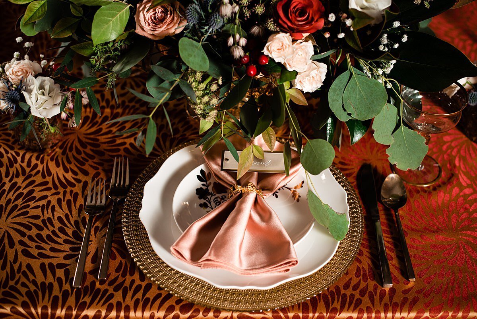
the silver spoon distance to camera - 67.6 centimetres.
Euclidean distance the silver knife at (376, 220) to the gold beaded charger plate at (234, 295) - 23.3 centimetres.
farther of the gold beaded charger plate at (234, 295) and the silver dinner fork at (116, 196) - The silver dinner fork.
viewer distance to the pink satin napkin at (240, 223) - 59.0 centimetres.
line length the silver spoon at (394, 203) to point (451, 256) - 10.3 centimetres.
more distant: point (5, 147) or point (451, 256) - Point (5, 147).
the silver knife depth (from camera) - 65.6 centimetres.
sensor-to-point (77, 22) distance - 59.3 centimetres.
